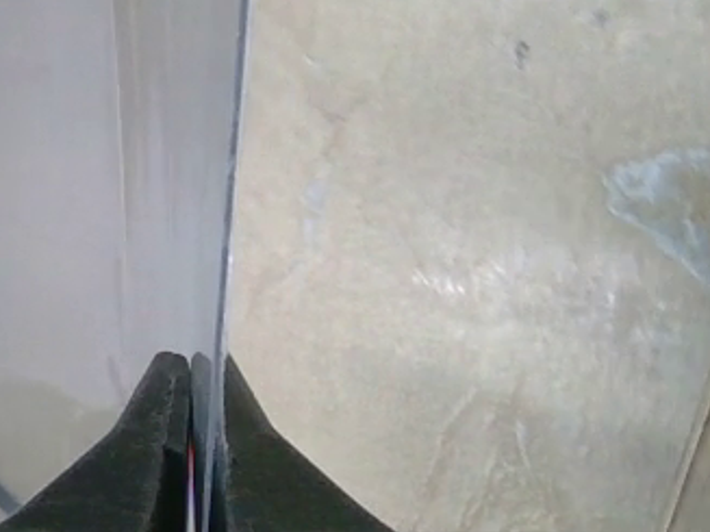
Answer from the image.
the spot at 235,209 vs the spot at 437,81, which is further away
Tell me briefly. The spot at 235,209 sits farther back.
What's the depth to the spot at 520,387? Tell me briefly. Looks like 181 mm.
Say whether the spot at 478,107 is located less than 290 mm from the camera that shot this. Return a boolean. true
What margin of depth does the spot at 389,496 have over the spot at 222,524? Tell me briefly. Something like 132 mm.
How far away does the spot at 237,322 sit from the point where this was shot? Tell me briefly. The spot at 237,322 sits about 231 mm away.
